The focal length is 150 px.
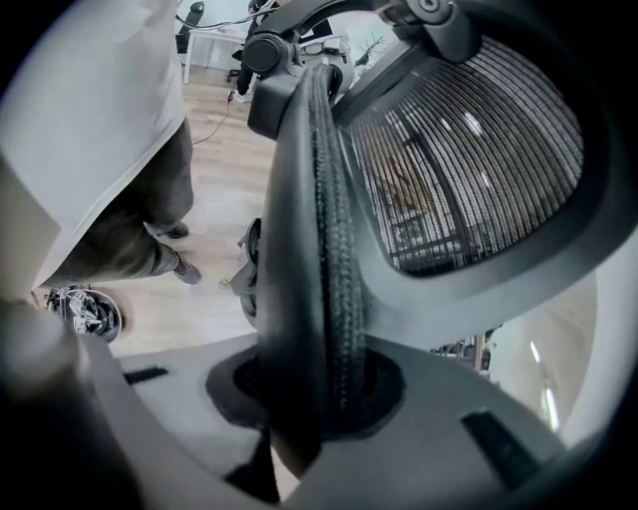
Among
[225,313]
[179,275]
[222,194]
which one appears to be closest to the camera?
[179,275]

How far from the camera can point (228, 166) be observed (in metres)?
1.10

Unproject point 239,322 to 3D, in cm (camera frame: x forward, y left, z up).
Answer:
(88.5, 48.5, -45.0)

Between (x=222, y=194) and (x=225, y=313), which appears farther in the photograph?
(x=222, y=194)

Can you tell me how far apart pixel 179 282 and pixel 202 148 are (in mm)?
1169

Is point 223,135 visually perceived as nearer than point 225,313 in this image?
No

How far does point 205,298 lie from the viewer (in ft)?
2.65

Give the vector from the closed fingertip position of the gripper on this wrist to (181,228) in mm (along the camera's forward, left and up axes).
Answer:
(677, 843, 219)

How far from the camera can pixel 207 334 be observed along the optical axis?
2.470ft

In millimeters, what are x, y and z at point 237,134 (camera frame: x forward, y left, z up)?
(1232, 793, 1254)

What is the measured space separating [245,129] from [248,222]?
1.19m

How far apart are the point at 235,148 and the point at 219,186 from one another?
0.51 meters

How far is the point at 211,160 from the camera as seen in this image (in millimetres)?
1029

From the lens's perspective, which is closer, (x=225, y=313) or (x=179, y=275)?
(x=179, y=275)

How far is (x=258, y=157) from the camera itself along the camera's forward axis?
1292 millimetres

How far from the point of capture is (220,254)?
0.93m

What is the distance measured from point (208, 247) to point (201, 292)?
11.80 inches

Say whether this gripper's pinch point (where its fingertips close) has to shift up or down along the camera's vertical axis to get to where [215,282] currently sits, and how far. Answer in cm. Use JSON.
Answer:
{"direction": "down", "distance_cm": 13.0}

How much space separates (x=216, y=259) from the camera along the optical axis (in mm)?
906

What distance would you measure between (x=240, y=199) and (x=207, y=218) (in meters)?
0.30

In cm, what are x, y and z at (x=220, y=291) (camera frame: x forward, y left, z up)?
(87.1, 60.0, -24.1)

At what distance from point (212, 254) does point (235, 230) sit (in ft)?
0.78

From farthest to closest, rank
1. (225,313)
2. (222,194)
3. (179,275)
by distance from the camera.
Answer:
1. (222,194)
2. (225,313)
3. (179,275)

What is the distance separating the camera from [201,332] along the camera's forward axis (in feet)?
2.42

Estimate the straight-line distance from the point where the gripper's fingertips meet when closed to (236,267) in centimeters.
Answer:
100.4

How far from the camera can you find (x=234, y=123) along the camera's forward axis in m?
1.25
